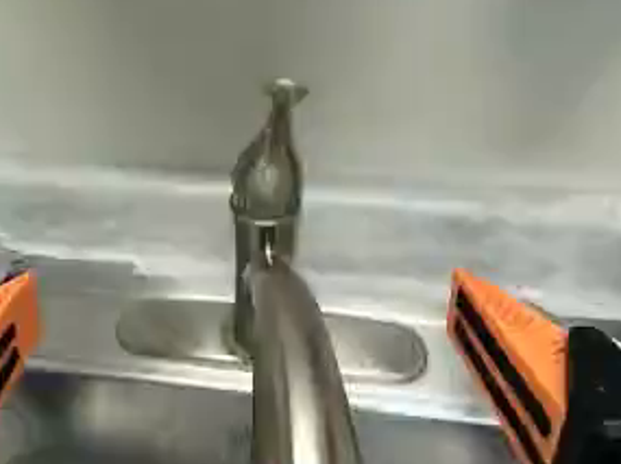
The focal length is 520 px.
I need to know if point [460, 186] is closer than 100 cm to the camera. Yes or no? Yes
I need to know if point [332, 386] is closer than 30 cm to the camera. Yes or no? Yes
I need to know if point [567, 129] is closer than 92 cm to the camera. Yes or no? Yes
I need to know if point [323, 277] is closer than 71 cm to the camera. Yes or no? Yes
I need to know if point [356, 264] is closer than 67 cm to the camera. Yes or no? Yes
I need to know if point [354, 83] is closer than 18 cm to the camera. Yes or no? No
